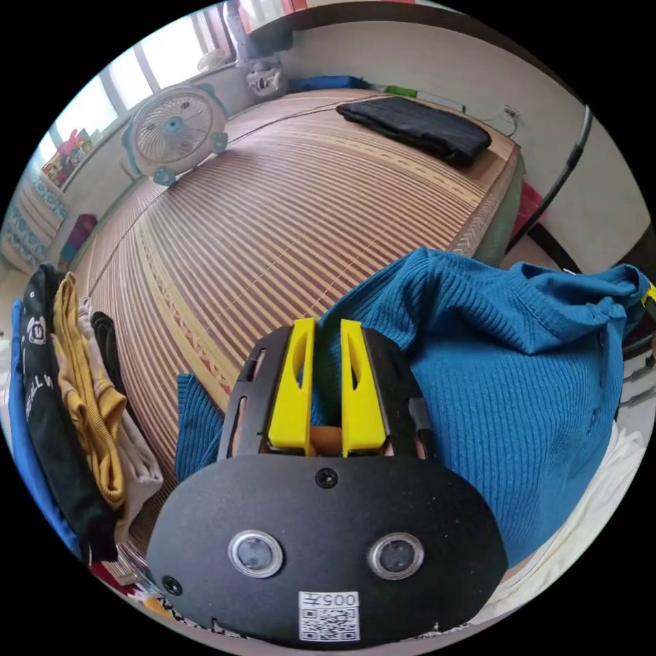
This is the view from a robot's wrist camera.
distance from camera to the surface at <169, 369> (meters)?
Estimated at 0.200 meters.
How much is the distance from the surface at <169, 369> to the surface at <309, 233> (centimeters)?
approx 26.5 centimeters
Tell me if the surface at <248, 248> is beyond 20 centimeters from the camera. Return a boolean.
True
